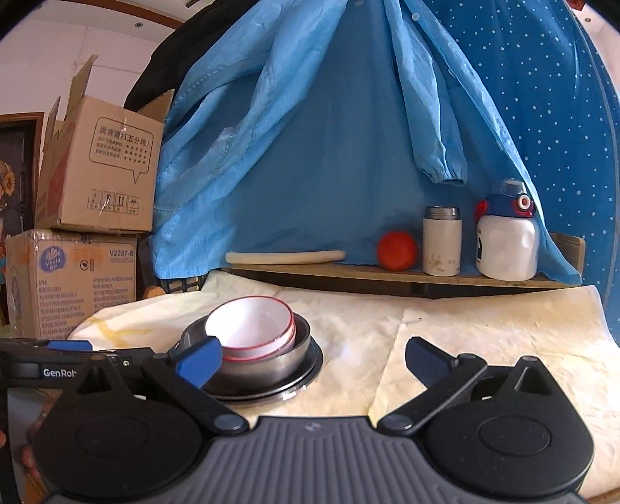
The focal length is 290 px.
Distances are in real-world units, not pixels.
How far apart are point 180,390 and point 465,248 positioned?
507 millimetres

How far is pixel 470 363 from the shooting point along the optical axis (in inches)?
3.13

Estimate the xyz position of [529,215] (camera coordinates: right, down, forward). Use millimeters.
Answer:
(333, -81, 347)

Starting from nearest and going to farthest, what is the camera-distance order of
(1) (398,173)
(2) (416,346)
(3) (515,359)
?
(2) (416,346)
(3) (515,359)
(1) (398,173)

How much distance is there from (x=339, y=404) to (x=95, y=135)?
47.2 cm

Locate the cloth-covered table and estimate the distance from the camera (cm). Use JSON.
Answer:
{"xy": [484, 330], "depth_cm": 37.0}

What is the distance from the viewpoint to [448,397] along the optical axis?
0.063 metres

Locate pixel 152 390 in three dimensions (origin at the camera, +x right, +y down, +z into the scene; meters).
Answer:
(-0.048, 0.037, 0.072)

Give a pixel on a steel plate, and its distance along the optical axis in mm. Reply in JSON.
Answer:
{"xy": [305, 374], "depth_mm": 251}

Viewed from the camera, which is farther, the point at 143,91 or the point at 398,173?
the point at 143,91

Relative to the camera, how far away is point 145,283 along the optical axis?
0.490 meters

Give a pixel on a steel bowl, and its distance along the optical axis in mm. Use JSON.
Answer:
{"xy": [271, 362], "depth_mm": 228}

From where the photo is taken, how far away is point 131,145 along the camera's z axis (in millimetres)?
362

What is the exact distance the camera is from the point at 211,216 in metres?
0.557

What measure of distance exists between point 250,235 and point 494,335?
499 millimetres

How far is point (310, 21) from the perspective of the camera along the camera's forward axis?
37.0 cm

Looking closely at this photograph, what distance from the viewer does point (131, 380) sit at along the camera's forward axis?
7.3 centimetres

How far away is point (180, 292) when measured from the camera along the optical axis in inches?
22.03

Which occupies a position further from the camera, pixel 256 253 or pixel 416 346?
pixel 256 253

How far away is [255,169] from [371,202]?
0.249 metres
